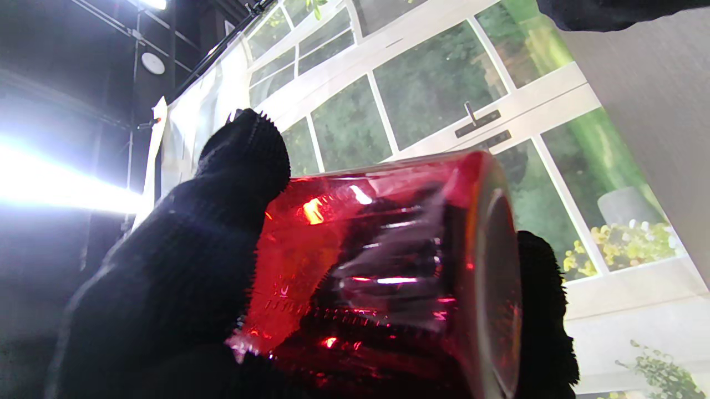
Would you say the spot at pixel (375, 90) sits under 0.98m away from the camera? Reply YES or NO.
YES

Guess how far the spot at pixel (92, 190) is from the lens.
Approx. 1.622m

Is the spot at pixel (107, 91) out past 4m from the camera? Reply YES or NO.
NO

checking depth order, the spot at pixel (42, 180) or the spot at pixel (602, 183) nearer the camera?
The spot at pixel (602, 183)

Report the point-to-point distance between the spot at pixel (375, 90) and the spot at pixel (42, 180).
Approx. 1.731m

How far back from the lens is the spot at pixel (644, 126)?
Approx. 0.325m

